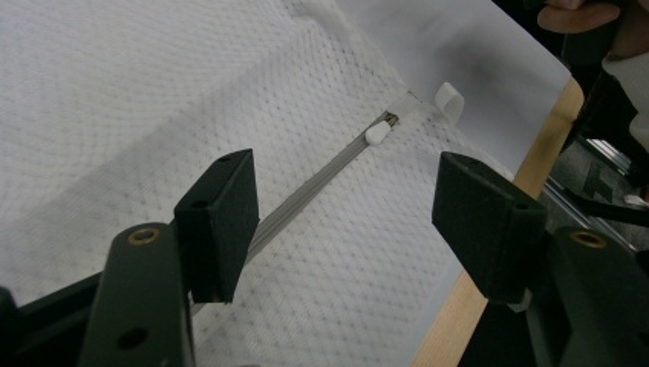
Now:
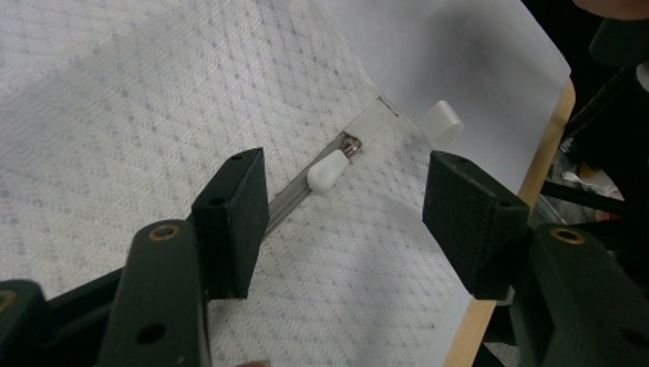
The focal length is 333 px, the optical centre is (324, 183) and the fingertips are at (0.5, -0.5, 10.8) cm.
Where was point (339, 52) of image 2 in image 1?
[381, 65]
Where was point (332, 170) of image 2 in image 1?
[381, 132]
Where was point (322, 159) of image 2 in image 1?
[374, 126]
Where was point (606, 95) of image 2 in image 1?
[598, 90]
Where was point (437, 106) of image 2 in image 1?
[443, 86]
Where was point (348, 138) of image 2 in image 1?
[389, 114]
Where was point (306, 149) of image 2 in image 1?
[364, 120]
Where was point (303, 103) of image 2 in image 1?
[360, 95]
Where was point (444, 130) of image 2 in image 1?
[448, 101]
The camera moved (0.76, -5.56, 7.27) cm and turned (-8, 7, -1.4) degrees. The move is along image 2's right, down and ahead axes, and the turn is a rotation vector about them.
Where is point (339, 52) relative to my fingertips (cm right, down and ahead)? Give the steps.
In image 1: (381, 65)
Lens distortion: small
Without the rotation = (381, 65) rotated by (8, -7, 1.4) degrees = (346, 13)
Disparity in y = 13 - 52 = -39 px
Pixels from centre = 13 - 183 = -170 px
Depth = (focal length · move down - pixels from centre · move ahead) / disparity = (333 · (-5.56) - (-170) · 7.27) / (-39) = (-1851.48 - (-1235.9)) / (-39) = -615.58 / (-39) = 15.8 cm
Right of the camera = (x - centre x) · depth / focal length = (339 - 324) · 15.8 / 333 = 0.7 cm
Down from the camera = (y - centre y) · depth / focal length = (52 - 183) · 15.8 / 333 = -6.2 cm
From the fingertips = (right, down, depth) - fingertips = (0.7, -6.2, 15.8) - (0.5, -0.5, 10.8) = (0.2, -5.7, 5.0) cm
Between the fingers? no
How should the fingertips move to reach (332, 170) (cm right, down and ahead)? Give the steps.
In image 1: (381, 132)
Lens distortion: small
Without the rotation = (381, 132) rotated by (8, -7, 1.4) degrees = (343, 85)
Disparity in y = 85 - 170 = -85 px
Pixels from centre = 85 - 183 = -98 px
Depth = (focal length · move down - pixels from centre · move ahead) / disparity = (333 · (-5.56) - (-98) · 7.27) / (-85) = (-1851.48 - (-712.46)) / (-85) = -1139.02 / (-85) = 13.4 cm
Right of the camera = (x - centre x) · depth / focal length = (332 - 324) · 13.4 / 333 = 0.3 cm
Down from the camera = (y - centre y) · depth / focal length = (170 - 183) · 13.4 / 333 = -0.5 cm
From the fingertips = (right, down, depth) - fingertips = (0.3, -0.5, 13.4) - (0.5, -0.5, 10.8) = (-0.2, 0.0, 2.6) cm
Between the fingers? no
